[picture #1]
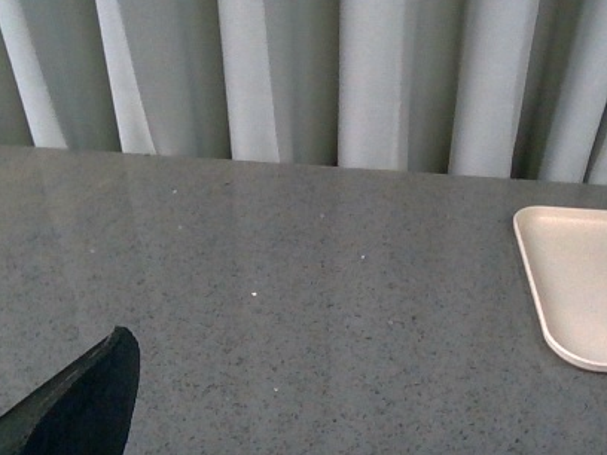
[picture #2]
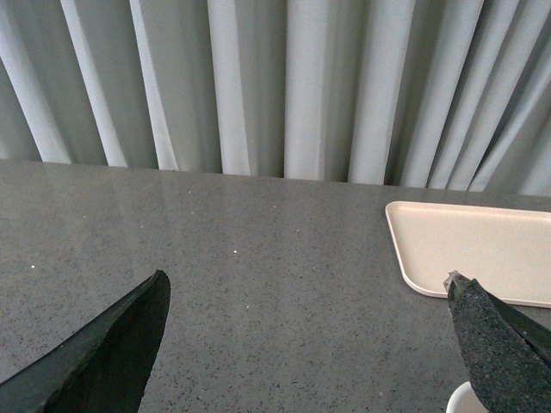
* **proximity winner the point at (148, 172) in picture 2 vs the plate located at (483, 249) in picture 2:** the plate located at (483, 249) in picture 2
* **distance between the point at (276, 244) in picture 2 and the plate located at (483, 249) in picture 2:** 31.1 cm
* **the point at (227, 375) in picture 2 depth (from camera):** 33.2 cm
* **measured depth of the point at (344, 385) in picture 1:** 41.4 cm
